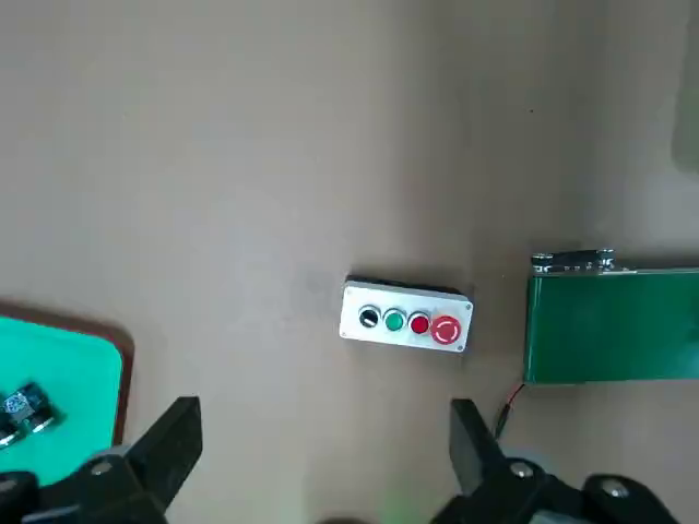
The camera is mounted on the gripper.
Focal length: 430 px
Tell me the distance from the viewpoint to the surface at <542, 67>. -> 22.0 in.
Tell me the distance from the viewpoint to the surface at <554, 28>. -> 21.6 in.
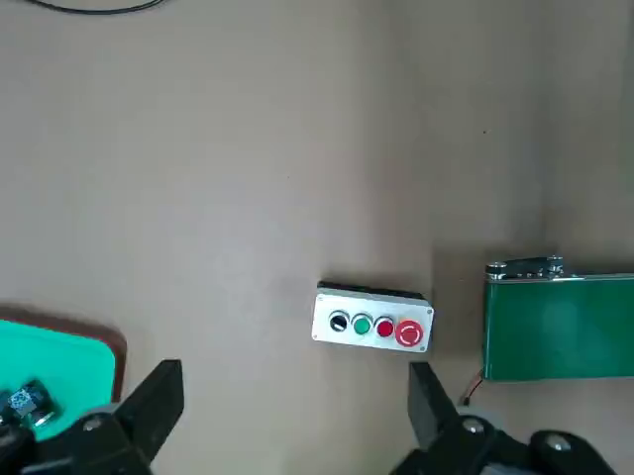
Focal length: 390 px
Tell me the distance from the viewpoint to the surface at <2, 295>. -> 24.5 in.
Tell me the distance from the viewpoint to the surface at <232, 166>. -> 23.0 in.
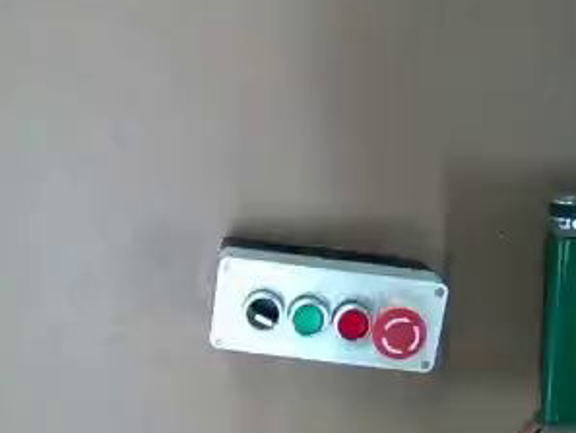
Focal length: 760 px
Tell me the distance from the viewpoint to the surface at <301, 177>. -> 24.0 in.
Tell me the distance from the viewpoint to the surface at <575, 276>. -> 22.7 in.
